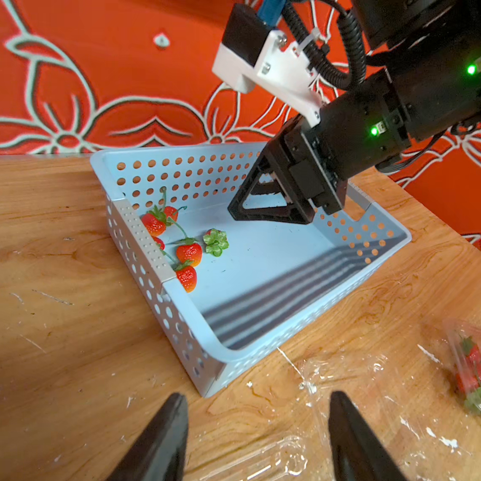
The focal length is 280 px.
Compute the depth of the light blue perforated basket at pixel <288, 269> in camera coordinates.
about 345mm

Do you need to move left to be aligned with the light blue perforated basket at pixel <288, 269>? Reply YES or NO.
NO

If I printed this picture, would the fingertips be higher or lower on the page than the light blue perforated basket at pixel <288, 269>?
lower

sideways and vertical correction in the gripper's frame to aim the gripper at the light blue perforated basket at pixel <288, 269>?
37mm to the right / 93mm down

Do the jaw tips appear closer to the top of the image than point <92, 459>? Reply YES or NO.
YES

